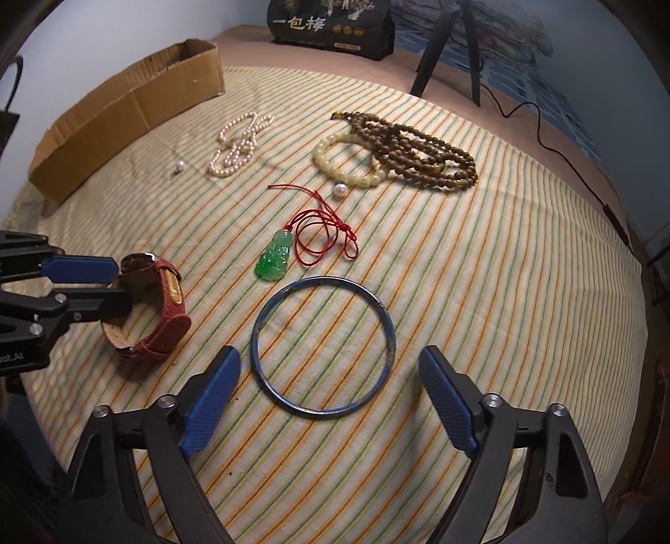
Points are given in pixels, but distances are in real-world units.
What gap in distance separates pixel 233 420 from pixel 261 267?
3.16 inches

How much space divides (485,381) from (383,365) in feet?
0.197

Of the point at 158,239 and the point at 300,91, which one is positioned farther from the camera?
the point at 300,91

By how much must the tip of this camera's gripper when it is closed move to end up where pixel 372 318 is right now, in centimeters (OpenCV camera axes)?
(2.0, -1.6, -0.3)

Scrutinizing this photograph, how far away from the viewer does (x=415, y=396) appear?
0.111 metres

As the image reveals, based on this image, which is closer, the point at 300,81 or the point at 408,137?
the point at 408,137

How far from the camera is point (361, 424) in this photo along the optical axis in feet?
0.344

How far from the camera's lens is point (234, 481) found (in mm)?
88

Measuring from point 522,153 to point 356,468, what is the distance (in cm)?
32.5

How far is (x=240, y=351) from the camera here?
0.116 m

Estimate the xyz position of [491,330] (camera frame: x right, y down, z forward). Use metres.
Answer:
(0.092, 0.030, 0.124)

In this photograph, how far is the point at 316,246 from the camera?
141 millimetres

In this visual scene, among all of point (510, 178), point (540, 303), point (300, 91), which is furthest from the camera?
point (300, 91)

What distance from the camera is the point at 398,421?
0.345 feet

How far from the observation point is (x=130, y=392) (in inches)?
3.96

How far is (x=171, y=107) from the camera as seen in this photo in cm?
19.1

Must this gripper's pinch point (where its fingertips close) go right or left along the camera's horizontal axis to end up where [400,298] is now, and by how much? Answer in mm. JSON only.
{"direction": "right", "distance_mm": 36}

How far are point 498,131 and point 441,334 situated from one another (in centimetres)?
27.6

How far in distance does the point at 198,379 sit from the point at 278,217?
3.97 inches

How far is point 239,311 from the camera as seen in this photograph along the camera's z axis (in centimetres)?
12.5

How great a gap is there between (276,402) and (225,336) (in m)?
0.042

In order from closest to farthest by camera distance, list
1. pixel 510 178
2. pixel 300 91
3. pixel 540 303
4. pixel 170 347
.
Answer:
pixel 170 347 < pixel 540 303 < pixel 510 178 < pixel 300 91

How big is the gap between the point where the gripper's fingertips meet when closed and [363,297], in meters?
0.031

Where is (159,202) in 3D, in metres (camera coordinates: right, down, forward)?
(-0.124, -0.055, 0.152)

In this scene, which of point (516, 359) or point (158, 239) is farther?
point (158, 239)

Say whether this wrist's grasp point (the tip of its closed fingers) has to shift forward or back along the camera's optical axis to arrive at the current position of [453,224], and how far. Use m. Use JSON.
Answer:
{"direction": "forward", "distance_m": 0.023}

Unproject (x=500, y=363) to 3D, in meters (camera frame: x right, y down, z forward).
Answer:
(0.096, 0.048, 0.116)
